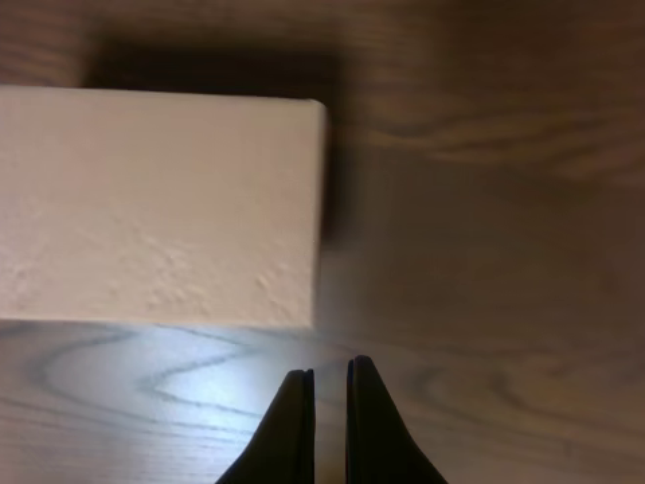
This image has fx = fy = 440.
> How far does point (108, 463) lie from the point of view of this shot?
0.388 m
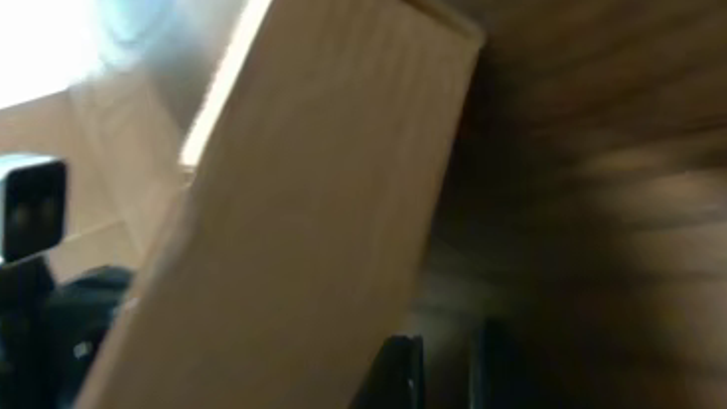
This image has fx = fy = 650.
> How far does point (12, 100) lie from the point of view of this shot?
0.975 m
